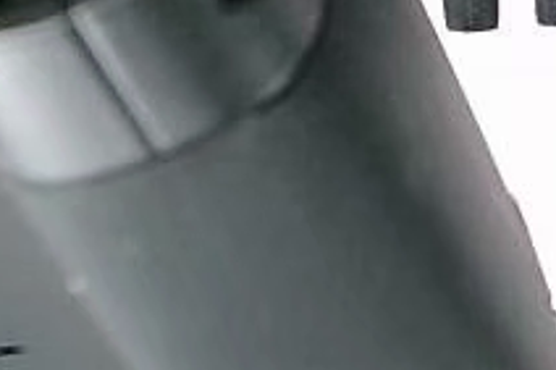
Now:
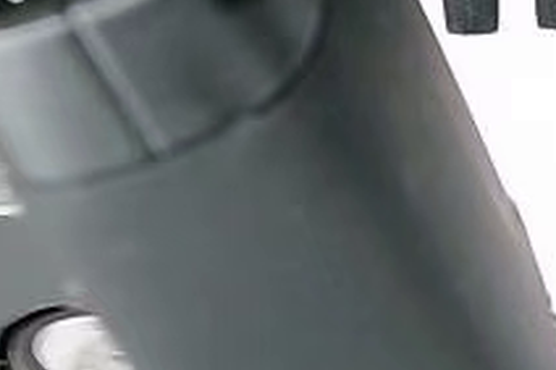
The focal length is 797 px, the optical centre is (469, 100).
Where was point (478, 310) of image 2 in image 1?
on the gripper
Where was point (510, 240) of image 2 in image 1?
on the gripper
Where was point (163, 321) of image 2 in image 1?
on the gripper
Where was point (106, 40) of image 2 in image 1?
on the gripper
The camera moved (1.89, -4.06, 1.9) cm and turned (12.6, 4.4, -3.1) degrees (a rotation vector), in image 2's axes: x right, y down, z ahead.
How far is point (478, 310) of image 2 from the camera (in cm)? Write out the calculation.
Match in image 1: it moves with the camera, so can't triangulate
Depth by eye ≈ 7.4 cm
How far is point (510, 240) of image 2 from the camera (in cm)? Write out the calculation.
Match in image 1: it moves with the camera, so can't triangulate
Depth by eye ≈ 8.1 cm
